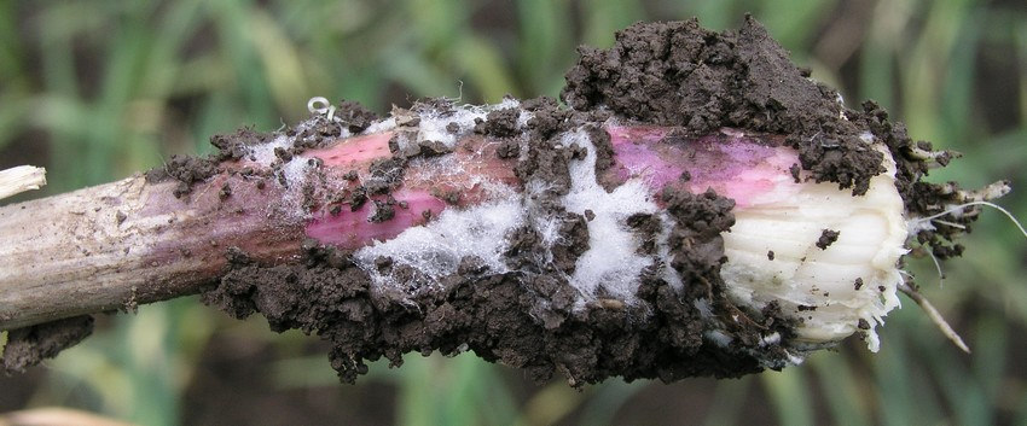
Let me know the depth of the thin white root @ (x=934, y=316). Report lengths in cm.
Answer:
Looks like 14.2 cm.
